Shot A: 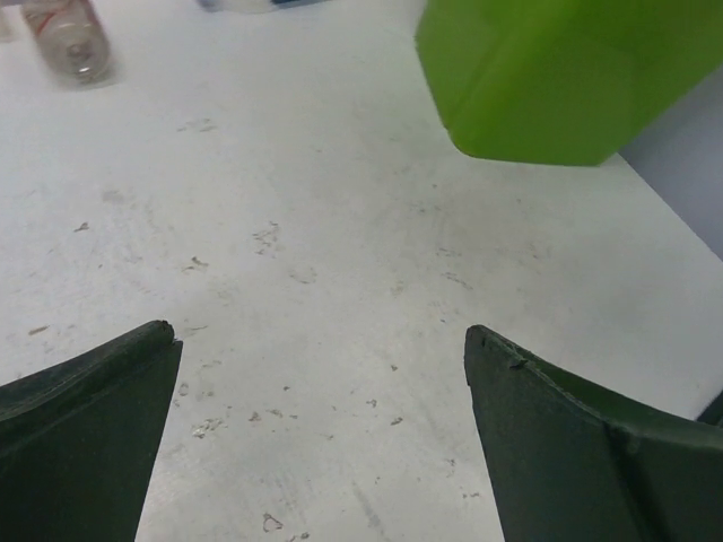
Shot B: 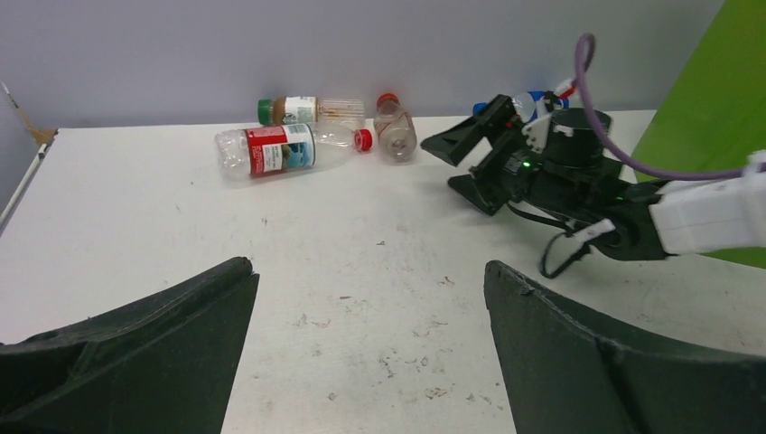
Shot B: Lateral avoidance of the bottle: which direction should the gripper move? right
